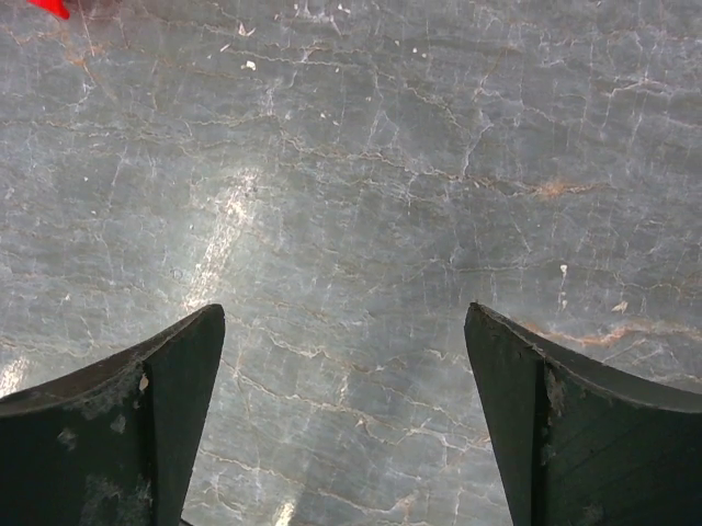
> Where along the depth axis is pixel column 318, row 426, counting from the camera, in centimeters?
Roughly 33.3 cm from the viewpoint.
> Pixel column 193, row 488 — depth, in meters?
I'd estimate 0.350 m.
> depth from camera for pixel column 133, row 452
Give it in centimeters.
8.8 cm.
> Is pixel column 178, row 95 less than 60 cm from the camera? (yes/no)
yes
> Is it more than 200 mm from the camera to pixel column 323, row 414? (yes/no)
yes
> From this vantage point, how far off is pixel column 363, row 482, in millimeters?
Somewhere near 334 mm.
